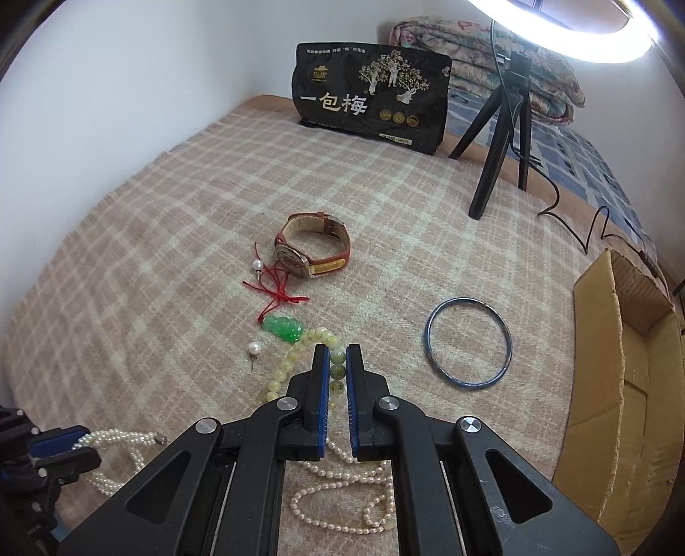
Give me the range from the camera to pixel x=280, y=258. -> 20.3 cm.
I'd like the distance from the camera to pixel x=121, y=387. -> 14.3 cm.
Is pixel x=134, y=279 nearer than 8.3 cm to the camera or not? -> No.
Which is at less depth: pixel x=357, y=300 or pixel x=188, y=202? -> Pixel x=357, y=300.
